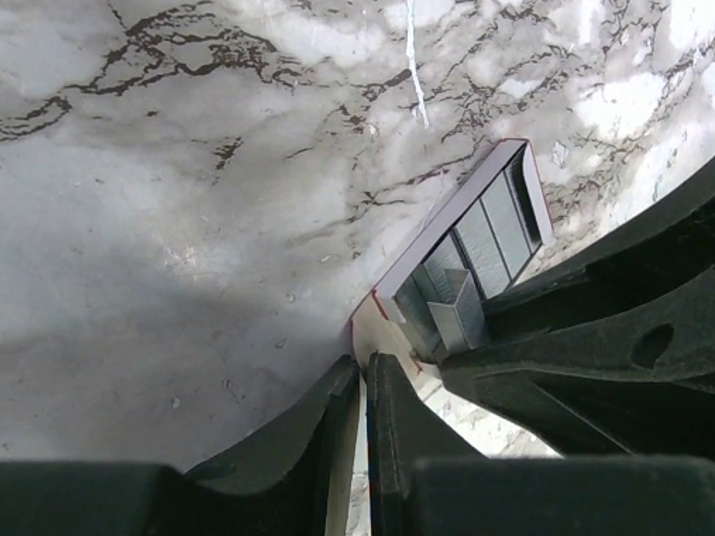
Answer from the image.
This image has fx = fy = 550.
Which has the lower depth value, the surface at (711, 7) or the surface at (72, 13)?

The surface at (72, 13).

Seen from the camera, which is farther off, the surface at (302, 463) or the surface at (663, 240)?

The surface at (663, 240).

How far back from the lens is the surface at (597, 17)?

Roughly 19.2 cm.

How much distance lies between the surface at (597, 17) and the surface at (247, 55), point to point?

Roughly 14.0 cm.

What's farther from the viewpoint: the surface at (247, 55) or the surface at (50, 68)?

The surface at (247, 55).

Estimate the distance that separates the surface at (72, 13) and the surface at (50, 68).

Roughly 0.9 cm.

